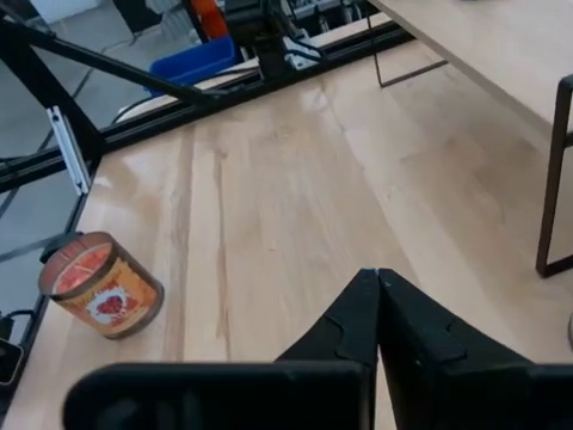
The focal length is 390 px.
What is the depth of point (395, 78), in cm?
63.5
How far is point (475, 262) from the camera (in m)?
0.360
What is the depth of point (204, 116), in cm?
71.3
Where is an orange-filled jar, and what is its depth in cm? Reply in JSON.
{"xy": [99, 284], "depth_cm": 35.7}
